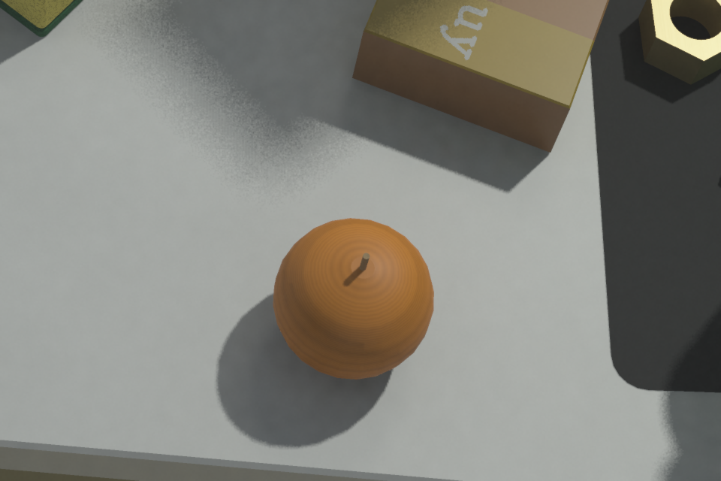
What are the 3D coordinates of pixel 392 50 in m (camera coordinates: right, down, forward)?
(0.013, -0.076, 0.812)

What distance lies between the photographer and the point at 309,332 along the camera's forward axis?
745 millimetres

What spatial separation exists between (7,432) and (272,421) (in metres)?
0.100

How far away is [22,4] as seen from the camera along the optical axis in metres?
0.818

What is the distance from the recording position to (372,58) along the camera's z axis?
82.2cm

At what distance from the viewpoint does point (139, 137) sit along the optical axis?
32.19 inches

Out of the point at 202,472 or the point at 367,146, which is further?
the point at 367,146

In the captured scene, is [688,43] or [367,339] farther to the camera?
[688,43]

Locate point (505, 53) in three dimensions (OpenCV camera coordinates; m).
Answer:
(0.058, -0.075, 0.810)

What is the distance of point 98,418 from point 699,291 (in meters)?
0.248

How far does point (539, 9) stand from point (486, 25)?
0.079ft

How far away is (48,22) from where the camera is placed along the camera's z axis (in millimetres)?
824

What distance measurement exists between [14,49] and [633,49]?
262 mm

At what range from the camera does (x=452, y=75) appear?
0.812 m

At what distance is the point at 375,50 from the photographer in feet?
2.678

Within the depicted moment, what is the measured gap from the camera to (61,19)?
83.5 centimetres

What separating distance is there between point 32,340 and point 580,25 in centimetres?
25.3

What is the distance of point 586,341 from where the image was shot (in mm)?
803

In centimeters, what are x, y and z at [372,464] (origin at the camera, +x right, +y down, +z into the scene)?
(0.4, 8.5, 77.0)

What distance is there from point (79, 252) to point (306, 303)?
0.105 m
